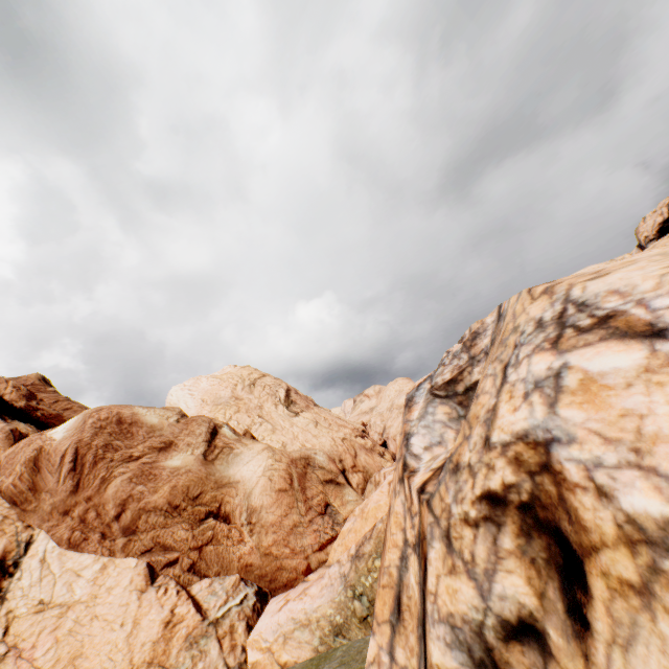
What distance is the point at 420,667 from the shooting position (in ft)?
16.1

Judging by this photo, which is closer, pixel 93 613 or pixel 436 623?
pixel 436 623

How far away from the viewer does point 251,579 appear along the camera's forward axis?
16438 millimetres

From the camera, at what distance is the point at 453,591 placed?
436 cm

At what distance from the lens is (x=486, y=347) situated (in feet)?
25.9

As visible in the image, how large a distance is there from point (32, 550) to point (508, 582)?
67.0ft

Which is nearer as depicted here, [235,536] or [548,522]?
[548,522]

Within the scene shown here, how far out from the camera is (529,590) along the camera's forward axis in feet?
12.4

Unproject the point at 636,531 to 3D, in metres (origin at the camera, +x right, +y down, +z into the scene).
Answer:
(2.62, 1.71, 2.90)

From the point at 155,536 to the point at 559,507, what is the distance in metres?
18.3

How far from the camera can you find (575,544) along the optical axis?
3.38 m

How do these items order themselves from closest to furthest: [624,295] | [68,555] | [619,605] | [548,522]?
[619,605]
[548,522]
[624,295]
[68,555]

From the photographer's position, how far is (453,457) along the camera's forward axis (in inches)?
206

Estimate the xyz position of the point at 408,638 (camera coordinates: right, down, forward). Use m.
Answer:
(1.20, 4.96, 5.47)

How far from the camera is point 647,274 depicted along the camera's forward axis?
12.9 feet

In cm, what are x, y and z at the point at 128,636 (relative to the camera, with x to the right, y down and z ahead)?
(-775, 1133, 1256)

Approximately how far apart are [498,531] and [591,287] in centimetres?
337

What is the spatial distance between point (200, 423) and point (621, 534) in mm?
20807

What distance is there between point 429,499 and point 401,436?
2.87 m

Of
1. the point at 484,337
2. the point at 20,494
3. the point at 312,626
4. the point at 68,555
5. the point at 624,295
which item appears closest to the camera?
the point at 624,295

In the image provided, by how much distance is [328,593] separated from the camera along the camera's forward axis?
1382 cm

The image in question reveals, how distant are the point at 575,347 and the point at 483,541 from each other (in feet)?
8.80

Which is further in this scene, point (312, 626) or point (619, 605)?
point (312, 626)
